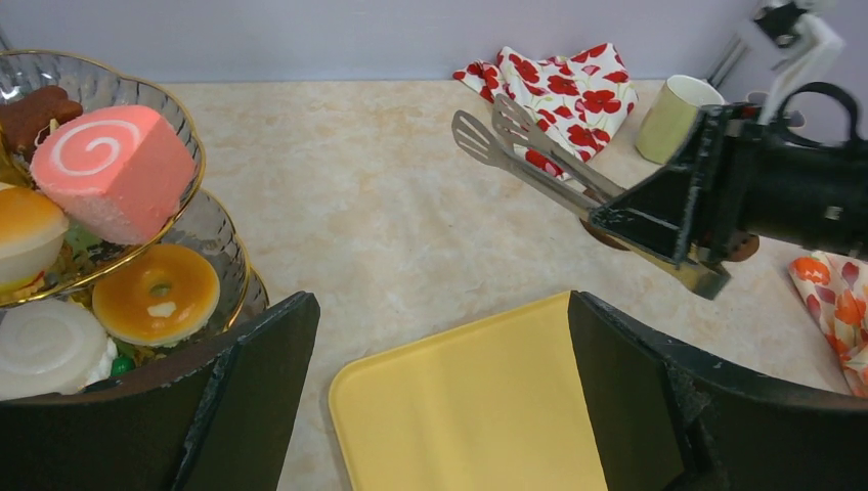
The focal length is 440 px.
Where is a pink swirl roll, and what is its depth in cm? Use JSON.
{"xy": [115, 169], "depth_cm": 18.1}
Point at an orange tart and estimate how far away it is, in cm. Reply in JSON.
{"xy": [156, 295], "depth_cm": 27.6}
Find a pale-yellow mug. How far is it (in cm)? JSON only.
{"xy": [669, 118], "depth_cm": 62.7}
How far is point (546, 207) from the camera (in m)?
0.587
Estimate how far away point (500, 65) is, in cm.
73.2
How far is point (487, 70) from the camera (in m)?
0.729
